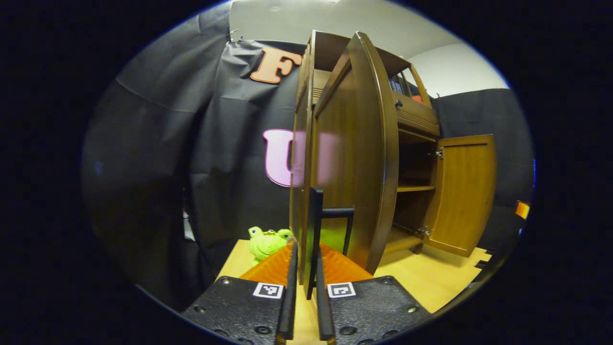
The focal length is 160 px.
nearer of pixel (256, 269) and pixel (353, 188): pixel (256, 269)
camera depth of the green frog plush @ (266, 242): 0.37 m
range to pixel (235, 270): 0.38 m
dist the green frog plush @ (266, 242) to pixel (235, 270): 0.20 m
